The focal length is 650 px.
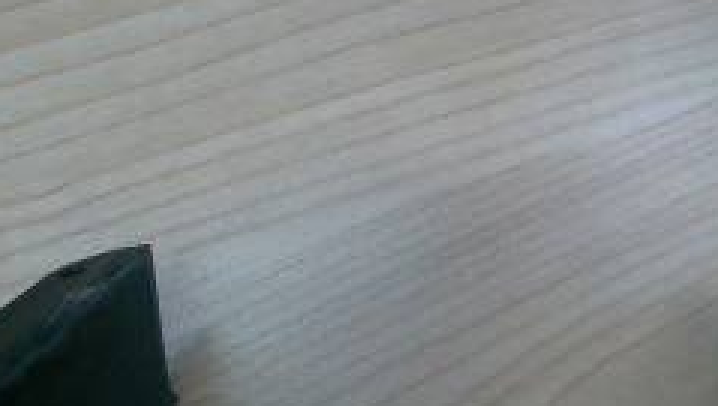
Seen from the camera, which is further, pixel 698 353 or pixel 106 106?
pixel 106 106

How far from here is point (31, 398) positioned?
0.063m

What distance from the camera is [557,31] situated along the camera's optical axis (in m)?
0.130

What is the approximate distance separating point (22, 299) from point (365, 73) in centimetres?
7.5

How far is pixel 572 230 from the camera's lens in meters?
0.109

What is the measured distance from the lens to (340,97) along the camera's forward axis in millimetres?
126

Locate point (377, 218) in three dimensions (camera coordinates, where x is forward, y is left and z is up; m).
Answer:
(0.112, -0.003, -0.003)

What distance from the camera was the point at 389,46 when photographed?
131 millimetres

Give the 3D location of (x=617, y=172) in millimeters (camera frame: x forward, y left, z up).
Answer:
(114, -46, 5)

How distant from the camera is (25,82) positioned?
0.132 meters

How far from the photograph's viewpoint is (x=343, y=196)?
11.5 cm

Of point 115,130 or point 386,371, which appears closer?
point 386,371

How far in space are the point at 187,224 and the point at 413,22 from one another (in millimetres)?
60

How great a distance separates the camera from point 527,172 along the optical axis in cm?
11.5

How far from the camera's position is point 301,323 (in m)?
0.104

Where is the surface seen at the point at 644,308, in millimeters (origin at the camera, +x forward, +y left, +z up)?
(101, -46, -17)

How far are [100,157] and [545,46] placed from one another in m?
0.086

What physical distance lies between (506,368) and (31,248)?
82 mm

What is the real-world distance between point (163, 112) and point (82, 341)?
6.5cm

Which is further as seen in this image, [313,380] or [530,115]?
[530,115]

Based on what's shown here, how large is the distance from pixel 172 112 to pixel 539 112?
0.224 feet
